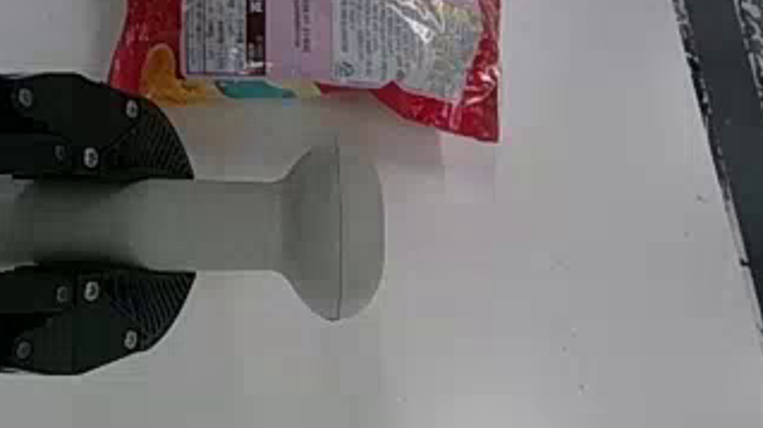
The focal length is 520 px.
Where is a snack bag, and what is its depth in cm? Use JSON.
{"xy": [273, 15], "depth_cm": 26.7}
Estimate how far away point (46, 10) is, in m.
0.277
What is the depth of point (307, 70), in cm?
26.9
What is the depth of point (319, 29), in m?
0.272
